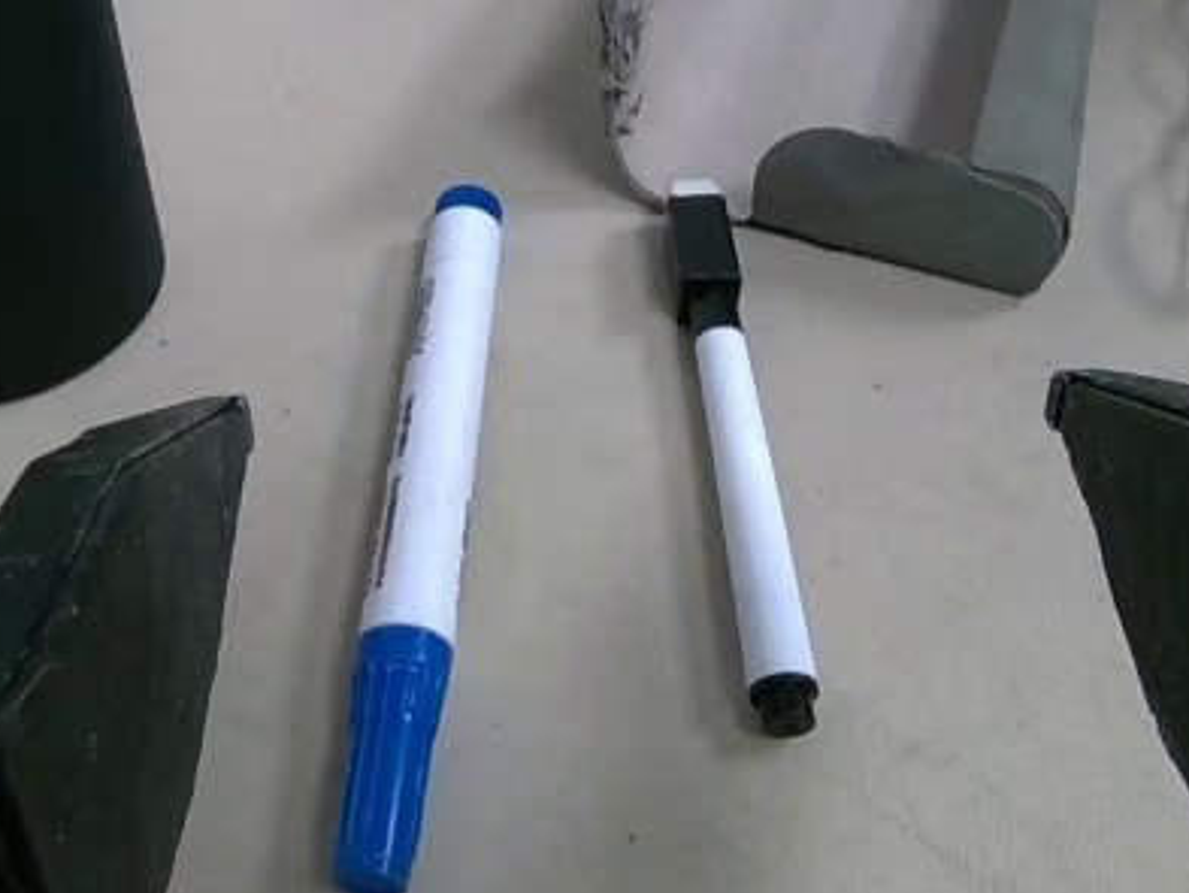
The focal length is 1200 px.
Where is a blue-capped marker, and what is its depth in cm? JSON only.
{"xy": [400, 679], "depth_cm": 13.4}
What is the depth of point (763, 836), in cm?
13.3
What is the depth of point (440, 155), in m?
0.23
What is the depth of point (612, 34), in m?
0.20
